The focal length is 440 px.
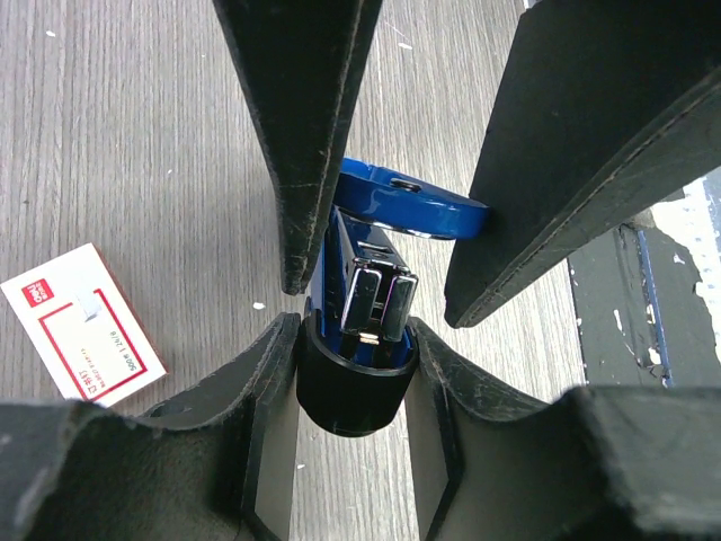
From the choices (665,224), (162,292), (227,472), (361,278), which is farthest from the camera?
(665,224)

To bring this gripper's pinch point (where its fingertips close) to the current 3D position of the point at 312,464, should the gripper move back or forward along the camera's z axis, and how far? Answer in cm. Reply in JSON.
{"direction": "forward", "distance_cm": 6.4}

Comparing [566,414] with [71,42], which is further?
[71,42]

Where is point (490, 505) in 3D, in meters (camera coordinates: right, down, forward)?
(0.018, 0.032, 0.061)

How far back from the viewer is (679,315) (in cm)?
28.9

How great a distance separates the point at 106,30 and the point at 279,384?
0.23 m

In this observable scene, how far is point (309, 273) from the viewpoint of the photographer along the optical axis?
0.311 ft

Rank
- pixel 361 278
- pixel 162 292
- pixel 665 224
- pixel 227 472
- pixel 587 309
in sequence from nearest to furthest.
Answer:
pixel 227 472, pixel 361 278, pixel 162 292, pixel 587 309, pixel 665 224

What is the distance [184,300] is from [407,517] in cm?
15.5

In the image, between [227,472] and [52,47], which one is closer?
[227,472]

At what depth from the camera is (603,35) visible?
0.232ft

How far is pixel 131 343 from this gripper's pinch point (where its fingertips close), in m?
0.11

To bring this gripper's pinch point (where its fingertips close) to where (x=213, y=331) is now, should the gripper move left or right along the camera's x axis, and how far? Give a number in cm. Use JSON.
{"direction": "left", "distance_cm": 6.8}

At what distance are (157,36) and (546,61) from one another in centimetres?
22.6

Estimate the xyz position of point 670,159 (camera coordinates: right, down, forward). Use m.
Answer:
(0.044, -0.016, 0.063)

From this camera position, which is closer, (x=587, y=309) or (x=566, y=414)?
(x=566, y=414)

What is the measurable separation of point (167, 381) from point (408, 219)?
6.55 inches

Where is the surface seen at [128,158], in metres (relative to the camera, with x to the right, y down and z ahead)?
(-0.116, -0.057, 0.220)

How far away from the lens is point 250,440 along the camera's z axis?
7.5cm

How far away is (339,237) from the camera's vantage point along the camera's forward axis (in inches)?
4.59

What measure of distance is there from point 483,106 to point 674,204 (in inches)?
6.07

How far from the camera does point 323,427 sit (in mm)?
116

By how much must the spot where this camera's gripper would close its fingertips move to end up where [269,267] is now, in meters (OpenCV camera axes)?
(-0.044, -0.021, 0.078)

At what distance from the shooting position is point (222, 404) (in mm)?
76

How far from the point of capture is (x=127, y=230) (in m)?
0.21

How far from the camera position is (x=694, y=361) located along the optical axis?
28.4cm

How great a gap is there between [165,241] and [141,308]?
34 millimetres
